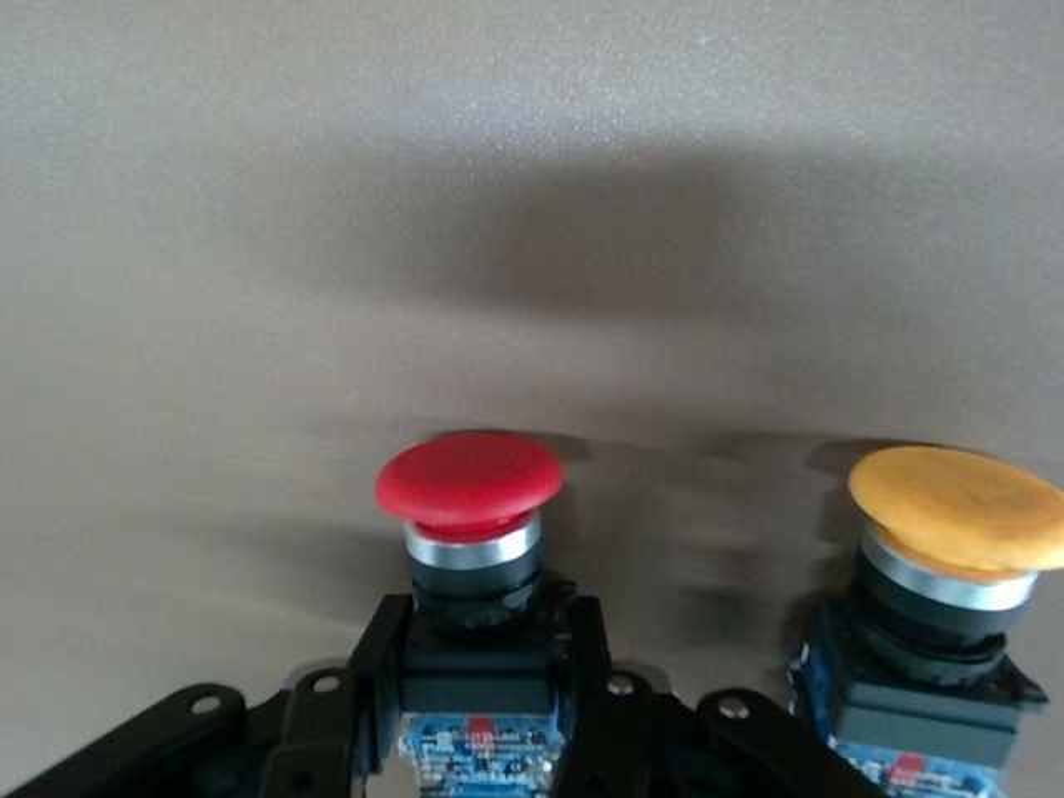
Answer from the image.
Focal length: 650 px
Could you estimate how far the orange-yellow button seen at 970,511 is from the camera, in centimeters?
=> 11.6 cm
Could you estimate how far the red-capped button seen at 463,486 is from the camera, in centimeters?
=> 12.6 cm
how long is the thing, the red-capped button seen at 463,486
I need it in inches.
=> 1.4 in
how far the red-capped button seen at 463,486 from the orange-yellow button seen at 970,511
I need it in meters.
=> 0.094 m
